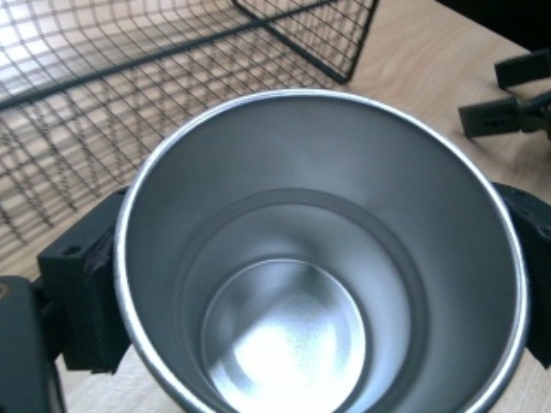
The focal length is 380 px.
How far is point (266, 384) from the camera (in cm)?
10.2
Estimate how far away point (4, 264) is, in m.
0.173
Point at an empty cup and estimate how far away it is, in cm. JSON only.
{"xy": [290, 343], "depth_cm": 10.9}
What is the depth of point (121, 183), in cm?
21.0
